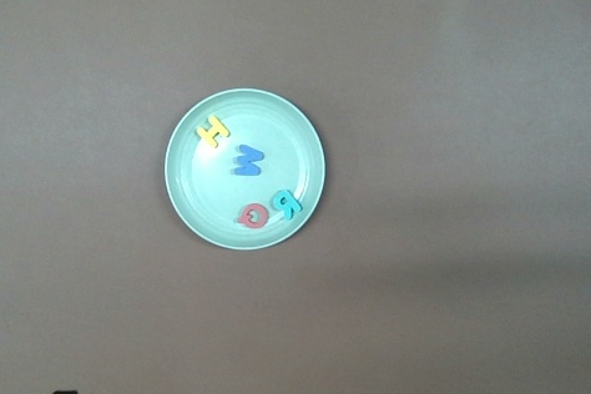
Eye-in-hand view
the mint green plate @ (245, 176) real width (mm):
199
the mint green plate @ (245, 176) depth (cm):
62.2
